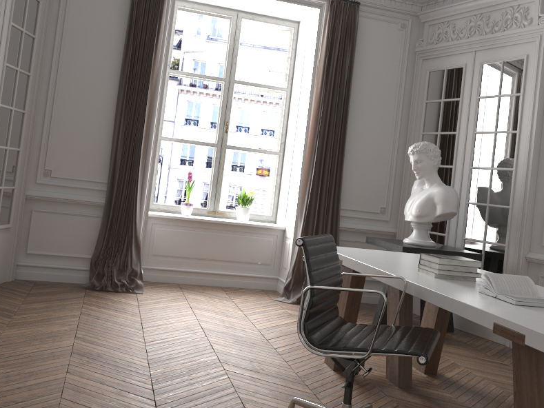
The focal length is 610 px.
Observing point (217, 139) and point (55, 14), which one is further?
point (217, 139)

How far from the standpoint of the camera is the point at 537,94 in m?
5.11

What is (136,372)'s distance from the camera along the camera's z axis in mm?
3480

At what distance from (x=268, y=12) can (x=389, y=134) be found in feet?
6.21

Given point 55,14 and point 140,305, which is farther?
point 55,14

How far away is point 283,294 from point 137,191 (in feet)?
5.75

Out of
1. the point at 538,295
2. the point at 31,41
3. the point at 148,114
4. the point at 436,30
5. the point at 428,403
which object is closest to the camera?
the point at 538,295

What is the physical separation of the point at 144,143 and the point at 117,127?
287mm

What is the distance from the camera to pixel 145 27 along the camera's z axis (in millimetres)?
5730

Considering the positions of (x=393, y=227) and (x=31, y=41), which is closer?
(x=31, y=41)

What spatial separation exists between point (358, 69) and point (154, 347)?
147 inches

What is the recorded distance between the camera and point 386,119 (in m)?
6.48

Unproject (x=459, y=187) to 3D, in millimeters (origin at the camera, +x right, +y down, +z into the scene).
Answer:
(1789, -156, 5798)

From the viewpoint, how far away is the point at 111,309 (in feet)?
16.1

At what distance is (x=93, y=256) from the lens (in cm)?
571

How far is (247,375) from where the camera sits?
3.65 meters

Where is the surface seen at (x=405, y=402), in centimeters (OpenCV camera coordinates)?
(75, 111, 351)

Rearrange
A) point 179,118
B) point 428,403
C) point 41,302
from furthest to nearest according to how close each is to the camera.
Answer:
point 179,118 > point 41,302 > point 428,403

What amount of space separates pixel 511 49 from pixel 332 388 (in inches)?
139

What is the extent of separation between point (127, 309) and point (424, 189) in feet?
8.92

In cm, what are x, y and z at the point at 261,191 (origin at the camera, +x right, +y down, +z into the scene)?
(-16, -21, 975)

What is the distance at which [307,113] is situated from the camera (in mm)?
6271

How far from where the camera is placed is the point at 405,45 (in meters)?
6.49
